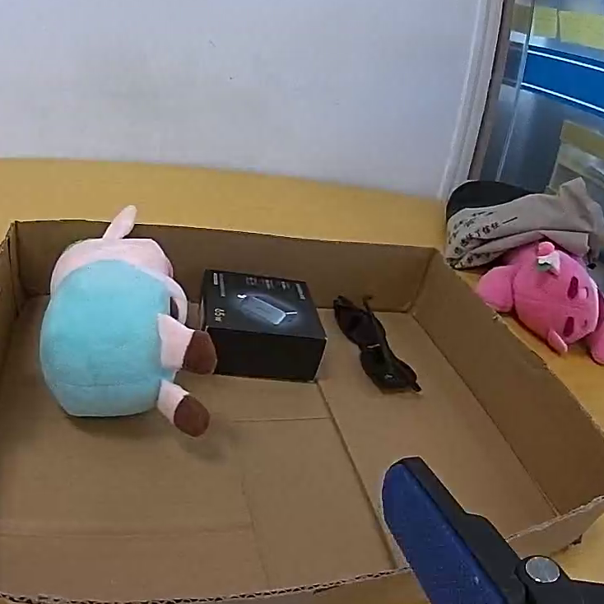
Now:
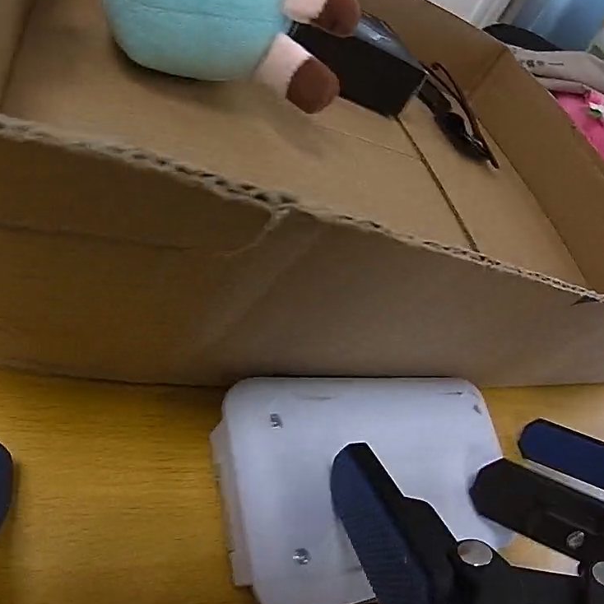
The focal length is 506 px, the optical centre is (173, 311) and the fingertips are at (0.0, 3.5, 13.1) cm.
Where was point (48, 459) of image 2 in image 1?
out of view
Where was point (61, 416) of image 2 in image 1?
out of view
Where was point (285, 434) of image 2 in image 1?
out of view
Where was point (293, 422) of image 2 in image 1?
out of view
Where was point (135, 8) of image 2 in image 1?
[58, 384]
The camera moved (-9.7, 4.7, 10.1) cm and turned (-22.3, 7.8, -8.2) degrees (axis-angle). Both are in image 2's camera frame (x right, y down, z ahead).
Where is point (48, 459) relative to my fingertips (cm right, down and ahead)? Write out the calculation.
In image 1: out of view, so can't triangulate
Estimated depth ≈ 12.4 cm
Right of the camera ≈ -3.3 cm
Down from the camera ≈ 3.8 cm
From the fingertips = (right, down, depth) - fingertips = (-3.3, 3.8, 12.4) - (0.0, 3.5, 13.1) = (-3.3, 0.3, -0.7) cm
Between the fingers? maybe
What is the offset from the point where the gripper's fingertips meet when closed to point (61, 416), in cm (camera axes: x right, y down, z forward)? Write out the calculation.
In image 1: out of view, so can't triangulate
Estimated depth ≈ 13.2 cm
Right of the camera = (x - centre x) · depth / focal length = (61 - 173) · 13.2 / 506 = -2.9 cm
Down from the camera = (y - centre y) · depth / focal length = (416 - 311) · 13.2 / 506 = 2.7 cm
From the fingertips = (right, down, depth) - fingertips = (-2.9, 2.7, 13.2) - (0.0, 3.5, 13.1) = (-2.9, -0.8, 0.1) cm
Between the fingers? maybe
